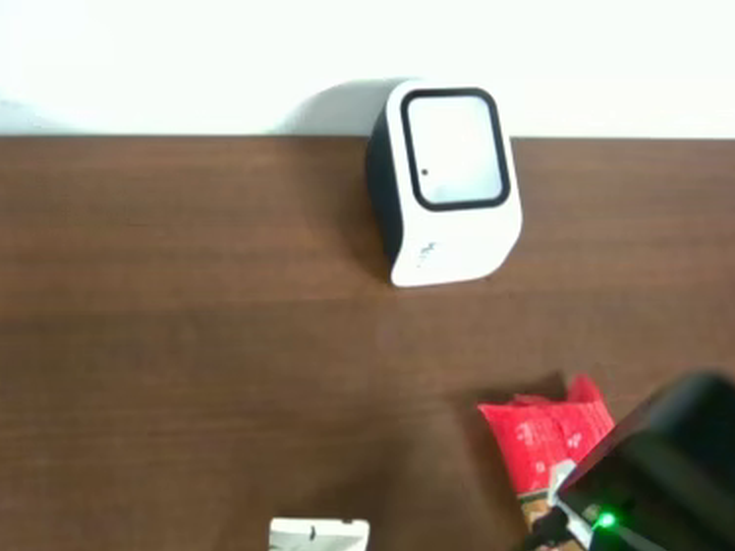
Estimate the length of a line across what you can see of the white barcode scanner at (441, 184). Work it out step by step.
True size ≈ 14.5 cm
Endpoints: (422, 80), (460, 280)
Size in pixels = √((460 - 422)² + (280 - 80)²) = 204 px
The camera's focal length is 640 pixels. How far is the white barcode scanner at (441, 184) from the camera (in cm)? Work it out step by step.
Distance = focal length × true size / size in pixels = 640 × 14.5 / 204 = 45.5 cm
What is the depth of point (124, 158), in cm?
49.3
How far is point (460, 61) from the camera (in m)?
0.480
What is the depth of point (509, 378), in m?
0.467
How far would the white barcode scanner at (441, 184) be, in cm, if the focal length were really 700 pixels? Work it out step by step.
Distance = focal length × true size / size in pixels = 700 × 14.5 / 204 = 49.8 cm
